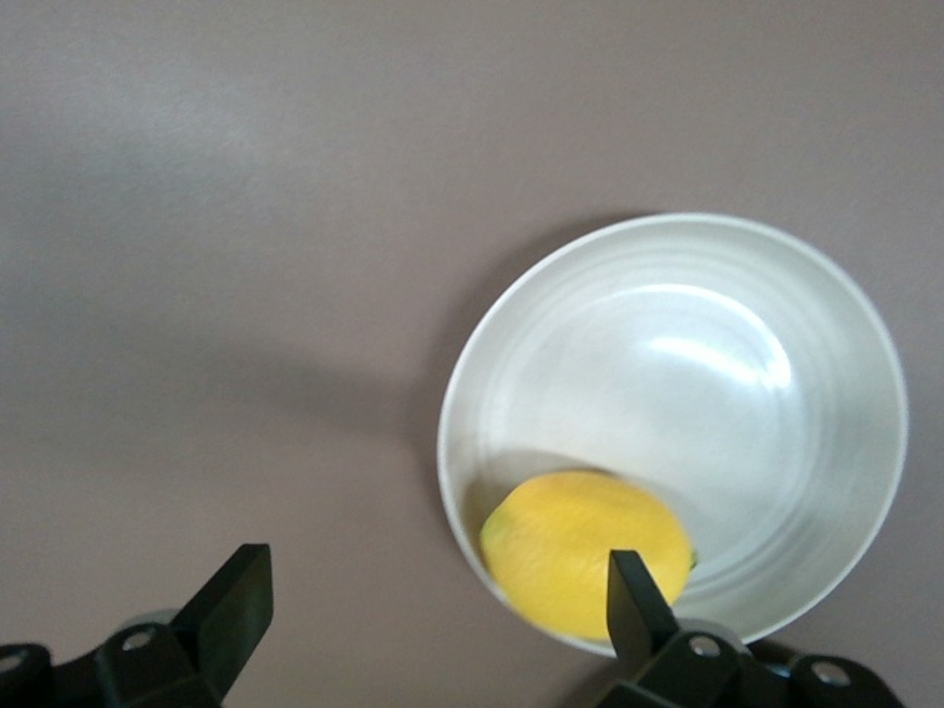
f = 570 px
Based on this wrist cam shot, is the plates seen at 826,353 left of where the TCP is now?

No.

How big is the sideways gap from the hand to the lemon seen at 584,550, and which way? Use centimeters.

5.1 cm right.

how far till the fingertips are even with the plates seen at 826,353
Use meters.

0.090 m.

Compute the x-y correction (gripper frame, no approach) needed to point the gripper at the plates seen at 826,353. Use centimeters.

16.3 cm right / 5.8 cm up.

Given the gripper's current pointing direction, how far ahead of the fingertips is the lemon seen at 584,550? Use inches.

1.9 in.

